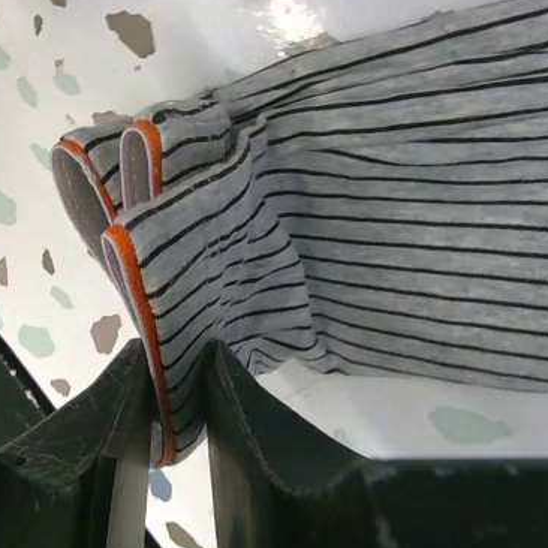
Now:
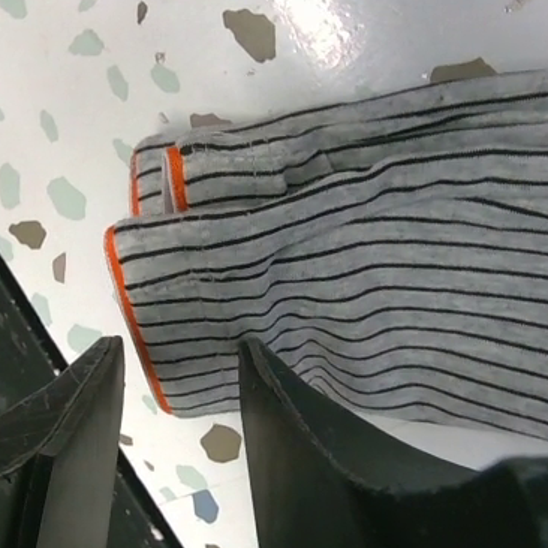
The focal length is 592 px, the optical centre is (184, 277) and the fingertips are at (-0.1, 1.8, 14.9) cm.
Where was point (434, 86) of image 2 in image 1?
[287, 61]
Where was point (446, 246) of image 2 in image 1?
[320, 197]
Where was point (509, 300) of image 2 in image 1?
[377, 246]
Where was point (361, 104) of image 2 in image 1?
[230, 86]
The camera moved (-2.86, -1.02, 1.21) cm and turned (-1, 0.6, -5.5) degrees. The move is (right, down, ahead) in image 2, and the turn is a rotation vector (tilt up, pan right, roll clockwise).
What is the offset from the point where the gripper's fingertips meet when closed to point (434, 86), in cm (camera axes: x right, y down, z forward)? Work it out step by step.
Match in image 1: (287, 61)
Lens distortion: small
Corrected for the turn = (287, 61) rotated by (1, -0.6, 5.5) degrees = (302, 60)
Shift in x = 302 - 434 = -132 px
Pixels from centre = 302 - 184 = 118 px
Depth = (focal length · move right - pixels from centre · move ahead) / shift = (592 · (-2.86) - 118 · 1.21) / (-132) = (-1693.12 - 142.78) / (-132) = -1835.9 / (-132) = 13.9 cm
Right of the camera = (x - centre x) · depth / focal length = (434 - 184) · 13.9 / 592 = 5.9 cm
Down from the camera = (y - centre y) · depth / focal length = (86 - 277) · 13.9 / 592 = -4.5 cm
Offset = (right, down, depth) - fingertips = (5.9, -4.5, 13.9) - (-0.1, 1.8, 14.9) = (6.0, -6.3, -1.0) cm
Between the fingers? no
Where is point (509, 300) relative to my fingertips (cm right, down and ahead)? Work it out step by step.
Match in image 1: (377, 246)
Lens distortion: small
Corrected for the turn = (377, 246) rotated by (1, -0.6, 5.5) degrees = (373, 254)
Shift in x = 373 - 509 = -136 px
Pixels from centre = 373 - 184 = 189 px
Depth = (focal length · move right - pixels from centre · move ahead) / shift = (592 · (-2.86) - 189 · 1.21) / (-136) = (-1693.12 - 228.69) / (-136) = -1921.81 / (-136) = 14.1 cm
Right of the camera ≈ 7.9 cm
Down from the camera ≈ 0.6 cm
Offset = (right, down, depth) - fingertips = (7.9, 0.6, 14.1) - (-0.1, 1.8, 14.9) = (8.0, -1.2, -0.8) cm
Between the fingers? no
